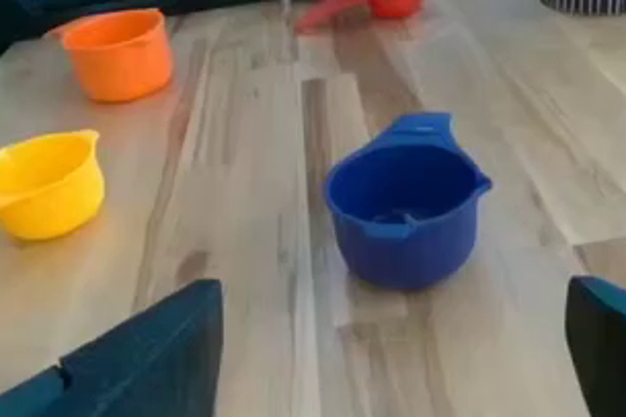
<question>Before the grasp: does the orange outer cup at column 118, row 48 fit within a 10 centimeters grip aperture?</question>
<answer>yes</answer>
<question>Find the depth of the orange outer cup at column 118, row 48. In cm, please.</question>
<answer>53.5 centimeters</answer>
